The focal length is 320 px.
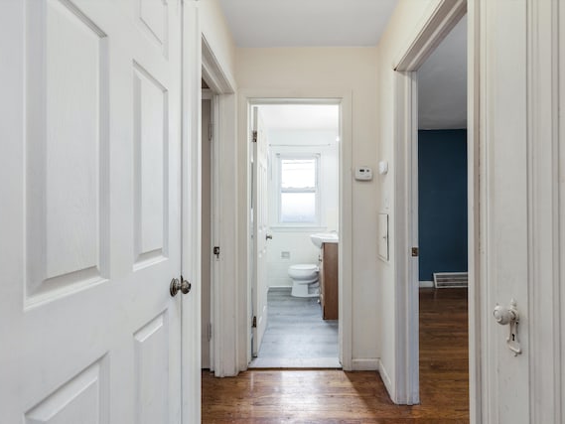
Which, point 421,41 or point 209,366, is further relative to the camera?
point 209,366

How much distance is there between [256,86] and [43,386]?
2160mm

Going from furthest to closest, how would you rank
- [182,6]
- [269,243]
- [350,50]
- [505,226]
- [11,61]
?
[269,243] → [350,50] → [182,6] → [505,226] → [11,61]

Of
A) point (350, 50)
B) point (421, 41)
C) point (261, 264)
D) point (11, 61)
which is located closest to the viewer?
point (11, 61)

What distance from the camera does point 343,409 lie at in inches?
72.5

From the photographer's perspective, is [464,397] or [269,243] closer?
[464,397]

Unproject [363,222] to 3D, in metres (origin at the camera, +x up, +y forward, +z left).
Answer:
(-0.08, 2.30, -0.59)

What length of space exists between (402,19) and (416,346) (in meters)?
1.88

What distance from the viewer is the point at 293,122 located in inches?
166

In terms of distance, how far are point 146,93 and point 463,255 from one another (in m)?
5.10

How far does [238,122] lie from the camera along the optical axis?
7.63 ft

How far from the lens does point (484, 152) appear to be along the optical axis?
38.8 inches

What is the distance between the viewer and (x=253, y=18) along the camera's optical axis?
79.9 inches

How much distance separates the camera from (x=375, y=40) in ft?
7.35

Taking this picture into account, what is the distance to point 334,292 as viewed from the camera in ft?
10.9

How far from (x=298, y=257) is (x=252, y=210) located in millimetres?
2268

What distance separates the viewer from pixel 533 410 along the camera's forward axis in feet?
2.51

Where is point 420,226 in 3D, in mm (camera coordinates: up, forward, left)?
(-230, 4893, -2141)

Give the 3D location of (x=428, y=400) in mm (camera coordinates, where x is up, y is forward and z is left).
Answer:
(-1146, 1918, -888)

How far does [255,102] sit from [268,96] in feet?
0.38

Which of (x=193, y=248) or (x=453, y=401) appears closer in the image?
(x=193, y=248)

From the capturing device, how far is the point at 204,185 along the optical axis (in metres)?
2.33

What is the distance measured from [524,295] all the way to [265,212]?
2.49m
